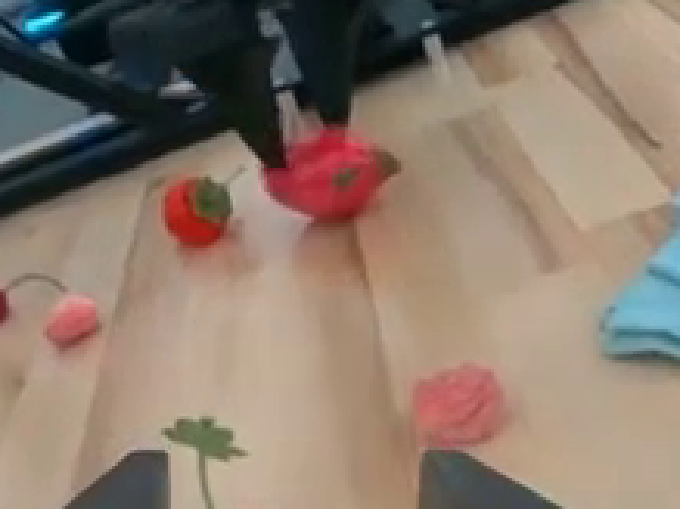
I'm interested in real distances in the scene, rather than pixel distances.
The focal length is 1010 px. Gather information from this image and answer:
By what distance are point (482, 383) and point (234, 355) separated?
14.1cm

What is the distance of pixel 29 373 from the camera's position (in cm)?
50.8

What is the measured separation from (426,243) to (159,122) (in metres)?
0.33

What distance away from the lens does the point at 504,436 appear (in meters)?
0.35

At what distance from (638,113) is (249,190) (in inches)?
8.88

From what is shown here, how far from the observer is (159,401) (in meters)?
0.44

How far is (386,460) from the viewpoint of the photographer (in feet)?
1.17

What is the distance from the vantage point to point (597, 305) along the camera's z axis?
398 mm

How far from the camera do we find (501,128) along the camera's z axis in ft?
1.89

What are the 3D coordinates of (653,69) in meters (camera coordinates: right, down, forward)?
(0.166, -0.099, 0.572)

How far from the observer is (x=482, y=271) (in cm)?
44.9

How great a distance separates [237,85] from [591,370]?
227 millimetres

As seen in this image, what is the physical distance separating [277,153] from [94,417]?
0.17 m

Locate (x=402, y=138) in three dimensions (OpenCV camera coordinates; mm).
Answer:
(34, -68, 610)

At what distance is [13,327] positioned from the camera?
22.34 inches

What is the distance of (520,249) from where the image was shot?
454 mm

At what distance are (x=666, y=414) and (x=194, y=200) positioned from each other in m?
0.31

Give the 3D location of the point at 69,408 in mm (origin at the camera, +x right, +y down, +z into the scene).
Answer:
(-129, 73, 465)
